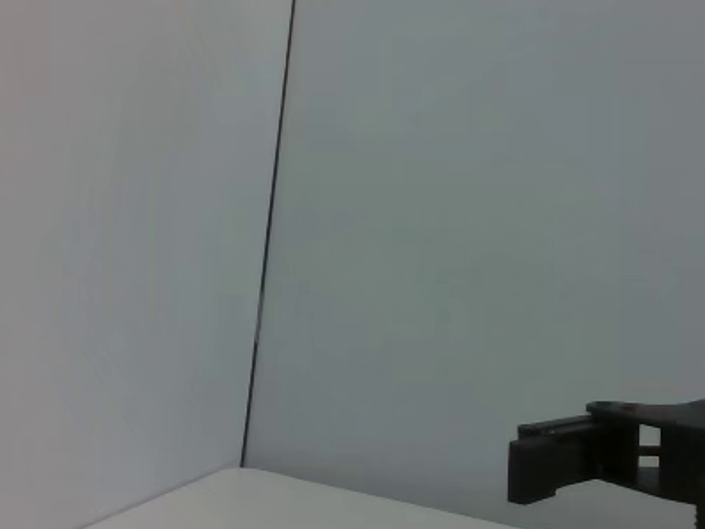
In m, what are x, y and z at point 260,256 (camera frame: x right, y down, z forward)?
(-0.076, -0.006, 0.888)

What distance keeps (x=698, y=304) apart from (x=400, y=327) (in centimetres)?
23.4

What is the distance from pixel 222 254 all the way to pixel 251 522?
0.202 m

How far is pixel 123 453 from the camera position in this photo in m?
0.744

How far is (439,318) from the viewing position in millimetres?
871

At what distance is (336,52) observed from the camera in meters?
0.866

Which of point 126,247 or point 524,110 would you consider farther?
point 524,110

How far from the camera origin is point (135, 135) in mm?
695

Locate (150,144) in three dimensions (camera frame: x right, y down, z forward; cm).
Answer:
(-13.2, -7.8, 71.2)

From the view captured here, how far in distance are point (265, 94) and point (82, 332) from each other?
265mm

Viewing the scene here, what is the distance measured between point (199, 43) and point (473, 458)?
0.391 meters

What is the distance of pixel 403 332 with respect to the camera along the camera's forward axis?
0.878 metres

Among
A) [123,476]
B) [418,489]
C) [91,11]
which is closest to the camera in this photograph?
[91,11]

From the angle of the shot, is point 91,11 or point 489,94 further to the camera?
point 489,94

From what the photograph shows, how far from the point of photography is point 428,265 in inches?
34.18

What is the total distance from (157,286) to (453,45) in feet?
0.982

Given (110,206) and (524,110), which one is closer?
(110,206)

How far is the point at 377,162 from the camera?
2.847 ft

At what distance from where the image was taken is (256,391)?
0.911 metres

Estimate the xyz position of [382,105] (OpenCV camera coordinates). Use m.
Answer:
(0.024, -0.126, 0.862)

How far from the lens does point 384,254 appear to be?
875mm

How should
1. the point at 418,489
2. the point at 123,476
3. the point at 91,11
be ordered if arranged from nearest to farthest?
the point at 91,11 → the point at 123,476 → the point at 418,489
